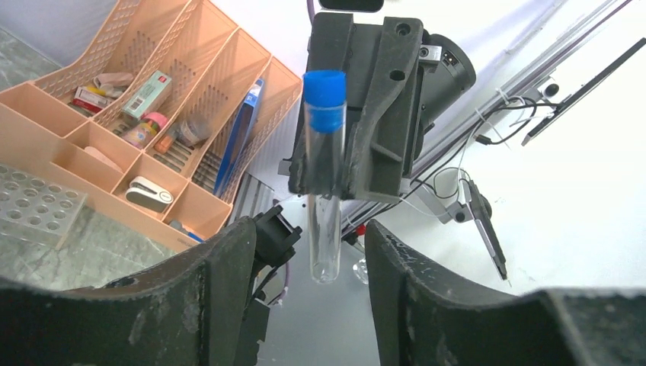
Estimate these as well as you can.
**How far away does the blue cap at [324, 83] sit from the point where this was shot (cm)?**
I'd estimate 9.2 cm.

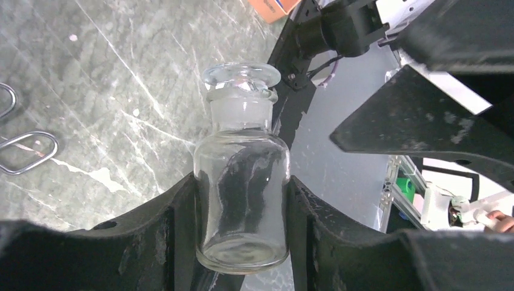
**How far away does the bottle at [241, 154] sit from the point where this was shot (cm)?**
I'd estimate 10.7 cm.

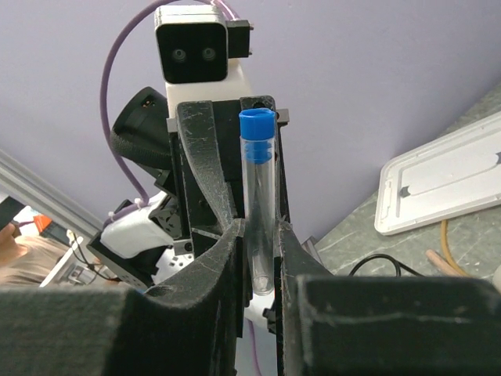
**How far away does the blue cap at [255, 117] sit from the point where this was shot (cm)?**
I'd estimate 12.5 cm.

